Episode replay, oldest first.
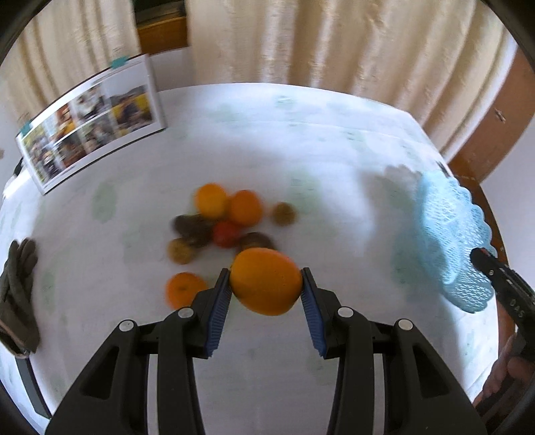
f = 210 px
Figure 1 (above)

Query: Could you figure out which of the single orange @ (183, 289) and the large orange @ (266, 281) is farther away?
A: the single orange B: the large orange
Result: A
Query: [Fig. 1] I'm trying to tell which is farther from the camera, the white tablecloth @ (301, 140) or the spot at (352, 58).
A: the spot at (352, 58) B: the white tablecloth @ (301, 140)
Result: A
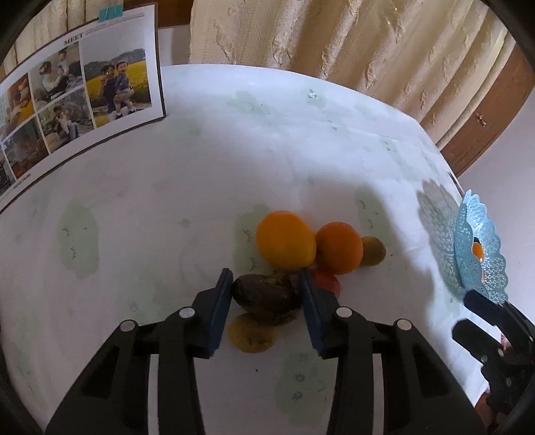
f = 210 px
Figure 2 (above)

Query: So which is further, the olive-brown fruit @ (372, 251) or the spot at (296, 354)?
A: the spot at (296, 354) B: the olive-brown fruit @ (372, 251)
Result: B
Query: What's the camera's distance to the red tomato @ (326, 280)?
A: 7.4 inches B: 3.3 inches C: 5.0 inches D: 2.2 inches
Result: C
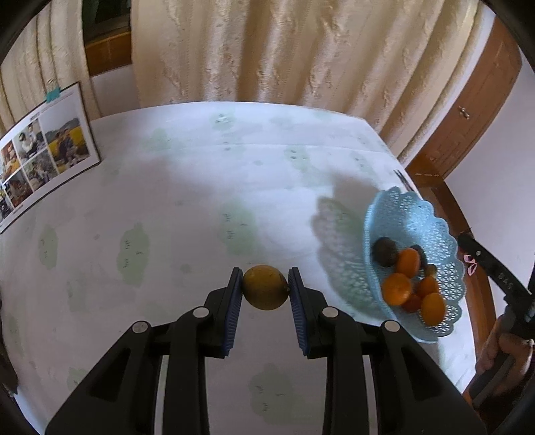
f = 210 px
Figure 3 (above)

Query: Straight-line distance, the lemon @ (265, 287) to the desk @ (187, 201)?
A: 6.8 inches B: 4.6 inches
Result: A
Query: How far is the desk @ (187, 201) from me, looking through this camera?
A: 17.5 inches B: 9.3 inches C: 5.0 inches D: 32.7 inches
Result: B
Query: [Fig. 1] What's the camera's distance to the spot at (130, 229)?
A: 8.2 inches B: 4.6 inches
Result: A
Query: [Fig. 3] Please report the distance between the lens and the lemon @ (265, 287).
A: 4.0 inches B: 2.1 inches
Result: A
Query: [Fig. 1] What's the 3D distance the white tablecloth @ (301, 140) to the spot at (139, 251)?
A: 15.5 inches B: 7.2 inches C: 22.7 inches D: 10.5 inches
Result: D
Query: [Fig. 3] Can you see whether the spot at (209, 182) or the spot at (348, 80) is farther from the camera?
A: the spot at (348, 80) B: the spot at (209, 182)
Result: A
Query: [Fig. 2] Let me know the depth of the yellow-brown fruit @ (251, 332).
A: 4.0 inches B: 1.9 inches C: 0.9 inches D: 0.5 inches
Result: A
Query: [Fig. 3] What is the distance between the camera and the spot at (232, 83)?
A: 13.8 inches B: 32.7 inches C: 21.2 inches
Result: C
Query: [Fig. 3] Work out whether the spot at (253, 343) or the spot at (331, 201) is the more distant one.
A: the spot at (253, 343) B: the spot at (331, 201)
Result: B
